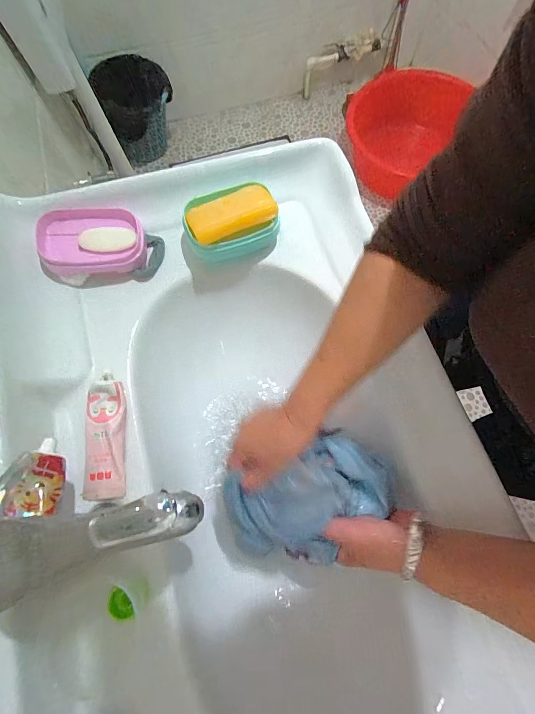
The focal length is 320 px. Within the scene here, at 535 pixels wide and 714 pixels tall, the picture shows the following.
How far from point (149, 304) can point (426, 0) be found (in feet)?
5.310

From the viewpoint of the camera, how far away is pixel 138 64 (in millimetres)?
1018

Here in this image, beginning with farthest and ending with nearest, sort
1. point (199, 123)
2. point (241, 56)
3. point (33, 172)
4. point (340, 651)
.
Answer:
1. point (199, 123)
2. point (241, 56)
3. point (33, 172)
4. point (340, 651)

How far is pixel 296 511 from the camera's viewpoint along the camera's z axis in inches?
12.64

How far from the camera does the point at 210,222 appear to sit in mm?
387

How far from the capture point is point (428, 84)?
125.3 centimetres

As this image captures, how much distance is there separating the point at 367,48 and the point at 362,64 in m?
0.050

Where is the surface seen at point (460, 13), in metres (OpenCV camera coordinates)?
(0.746, -1.326, 1.239)

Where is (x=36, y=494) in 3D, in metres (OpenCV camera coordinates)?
(-0.199, 0.118, 0.276)

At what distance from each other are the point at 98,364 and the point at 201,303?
15.8 cm

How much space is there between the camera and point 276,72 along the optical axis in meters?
1.326

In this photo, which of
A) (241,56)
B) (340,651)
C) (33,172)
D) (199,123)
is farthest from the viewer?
(199,123)

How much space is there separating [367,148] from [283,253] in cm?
116.2

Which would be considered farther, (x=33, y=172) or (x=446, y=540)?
(x=33, y=172)

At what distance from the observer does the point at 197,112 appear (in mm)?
1302

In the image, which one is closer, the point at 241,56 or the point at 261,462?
the point at 261,462

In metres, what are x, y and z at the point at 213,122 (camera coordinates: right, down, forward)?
(-0.229, -0.994, 1.360)

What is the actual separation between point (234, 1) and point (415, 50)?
799mm

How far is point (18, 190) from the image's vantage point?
2.611 ft

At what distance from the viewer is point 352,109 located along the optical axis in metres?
1.276

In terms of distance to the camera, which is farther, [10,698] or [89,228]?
[89,228]

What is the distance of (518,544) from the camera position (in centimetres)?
27.2

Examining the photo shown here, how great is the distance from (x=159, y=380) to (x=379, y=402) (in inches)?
11.72
